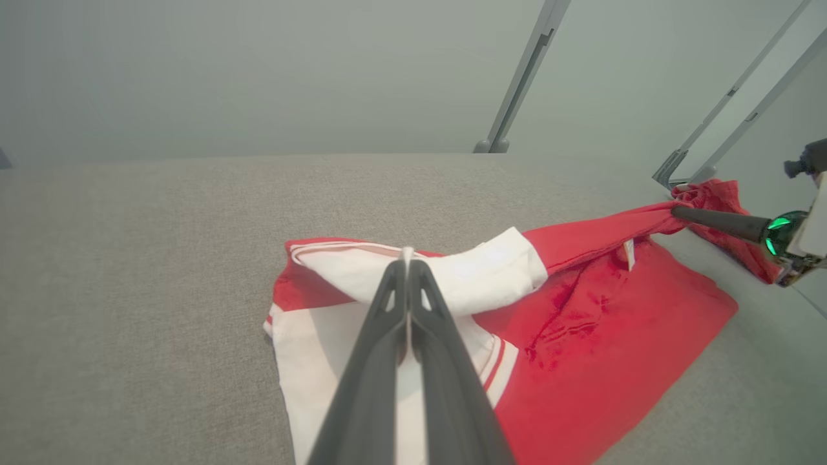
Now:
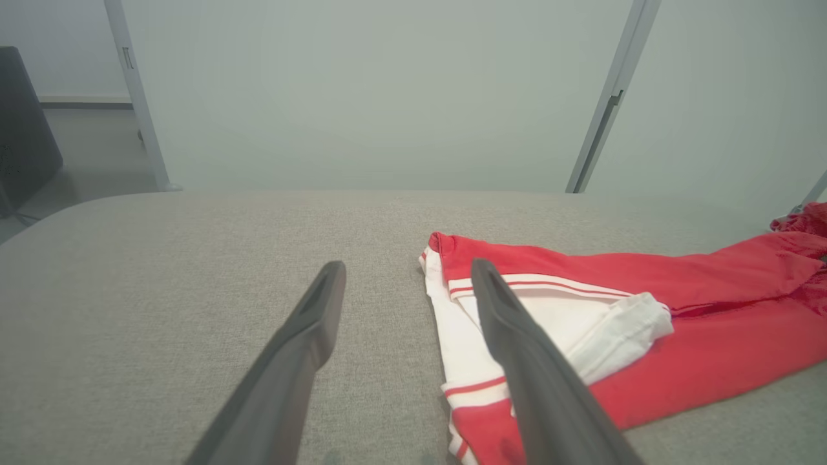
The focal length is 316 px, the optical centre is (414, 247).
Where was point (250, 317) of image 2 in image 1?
[107, 439]
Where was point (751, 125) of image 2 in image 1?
[657, 75]
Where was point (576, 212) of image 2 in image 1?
[509, 189]
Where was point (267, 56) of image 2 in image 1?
out of view
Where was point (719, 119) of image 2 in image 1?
[632, 67]
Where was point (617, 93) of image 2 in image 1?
[548, 32]
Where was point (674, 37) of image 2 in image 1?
out of view
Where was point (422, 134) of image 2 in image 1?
[330, 65]
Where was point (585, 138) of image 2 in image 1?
[510, 80]
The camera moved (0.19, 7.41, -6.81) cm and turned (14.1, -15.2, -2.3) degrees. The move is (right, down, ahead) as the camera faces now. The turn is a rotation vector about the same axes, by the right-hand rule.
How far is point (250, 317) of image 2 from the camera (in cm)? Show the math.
Same point in image 1: (107, 439)
Lens distortion: too large to triangulate
Estimated depth: about 21.7 cm
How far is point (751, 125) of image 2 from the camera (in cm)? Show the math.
Same point in image 1: (657, 75)
Lens distortion: too large to triangulate
Estimated depth: about 81.2 cm
